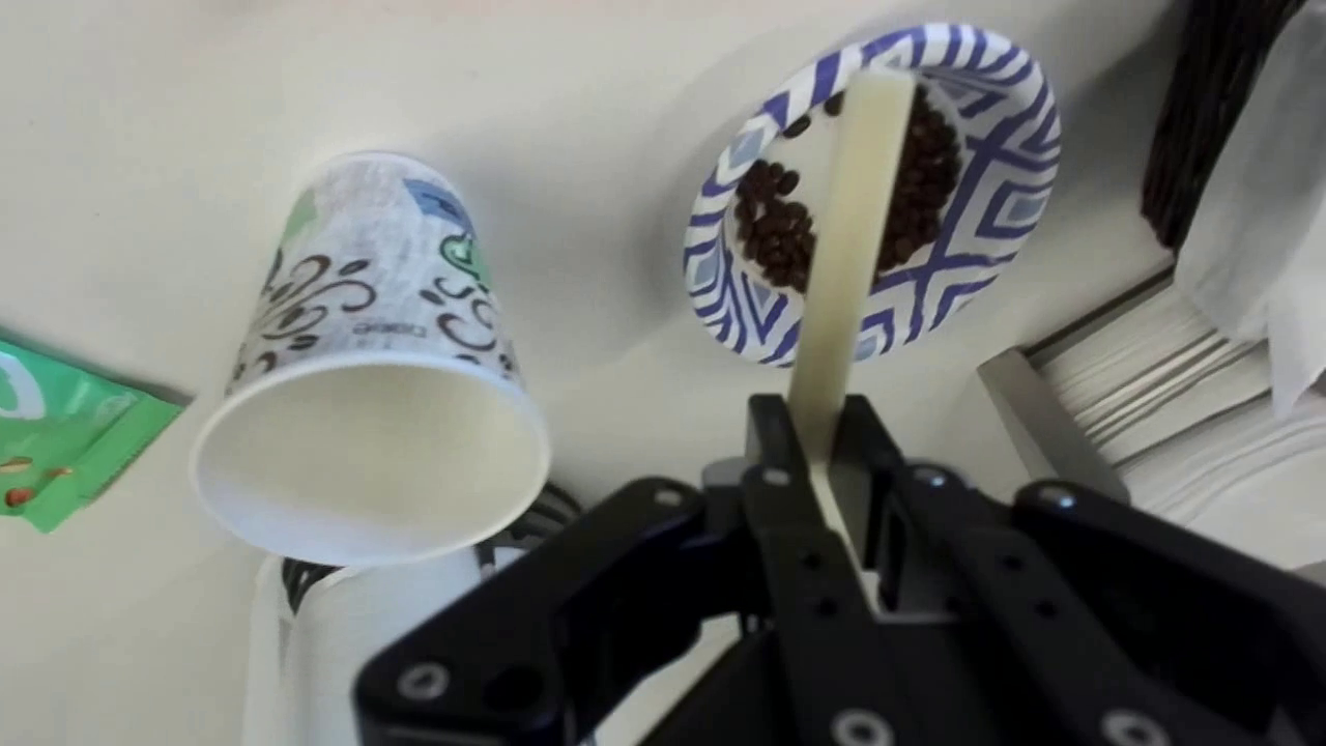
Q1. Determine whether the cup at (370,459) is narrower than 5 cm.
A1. No

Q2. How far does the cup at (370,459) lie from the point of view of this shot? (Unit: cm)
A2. 23.8

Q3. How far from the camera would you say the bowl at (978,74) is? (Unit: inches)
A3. 10.0

